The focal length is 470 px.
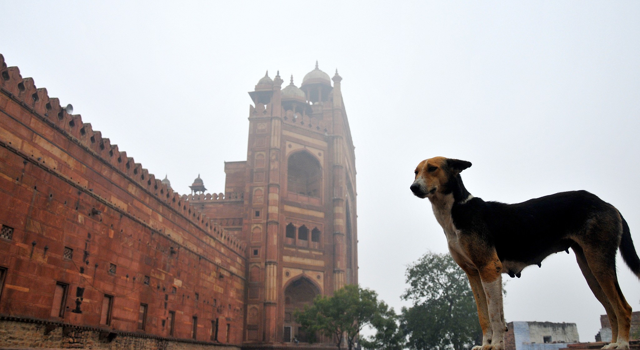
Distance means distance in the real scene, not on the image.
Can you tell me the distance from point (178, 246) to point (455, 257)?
54.5ft

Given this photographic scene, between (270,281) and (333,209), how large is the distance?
7.38 meters

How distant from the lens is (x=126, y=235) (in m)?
14.8

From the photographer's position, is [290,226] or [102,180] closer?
[102,180]

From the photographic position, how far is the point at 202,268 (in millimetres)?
20812

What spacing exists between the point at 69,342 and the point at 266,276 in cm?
1694

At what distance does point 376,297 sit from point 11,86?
21.4m

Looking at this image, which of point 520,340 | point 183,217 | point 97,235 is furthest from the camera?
point 520,340

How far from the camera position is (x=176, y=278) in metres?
18.2

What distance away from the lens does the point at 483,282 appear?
3.26 m

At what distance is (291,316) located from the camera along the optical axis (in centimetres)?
3017

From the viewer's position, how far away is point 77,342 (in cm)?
1202

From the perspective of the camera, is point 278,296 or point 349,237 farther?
point 349,237

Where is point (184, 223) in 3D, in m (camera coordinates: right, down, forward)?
(-5.70, 2.05, 19.52)

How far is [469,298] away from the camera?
29.7 meters

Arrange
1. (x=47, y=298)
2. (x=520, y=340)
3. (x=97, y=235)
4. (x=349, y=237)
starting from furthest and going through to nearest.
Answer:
(x=349, y=237)
(x=520, y=340)
(x=97, y=235)
(x=47, y=298)

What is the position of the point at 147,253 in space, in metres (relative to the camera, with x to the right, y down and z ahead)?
(-5.96, 2.72, 16.11)

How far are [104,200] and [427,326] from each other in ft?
73.0

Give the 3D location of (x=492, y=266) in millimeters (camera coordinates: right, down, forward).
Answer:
(1213, 641, 3268)

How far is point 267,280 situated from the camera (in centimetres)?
2809

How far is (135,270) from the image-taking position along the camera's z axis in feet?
49.9

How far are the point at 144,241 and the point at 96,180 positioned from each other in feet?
10.2

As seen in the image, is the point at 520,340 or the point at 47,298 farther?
the point at 520,340
